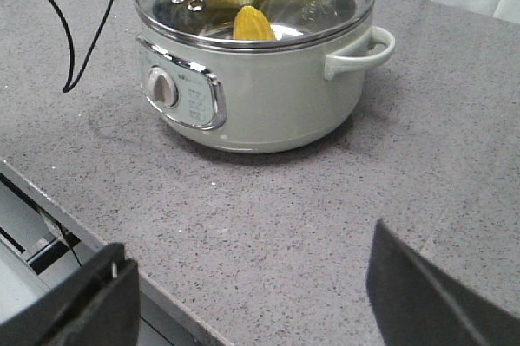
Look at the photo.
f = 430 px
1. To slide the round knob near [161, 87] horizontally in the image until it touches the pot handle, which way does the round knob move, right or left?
right
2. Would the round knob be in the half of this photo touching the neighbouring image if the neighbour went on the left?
yes
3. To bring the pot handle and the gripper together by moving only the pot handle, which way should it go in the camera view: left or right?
left
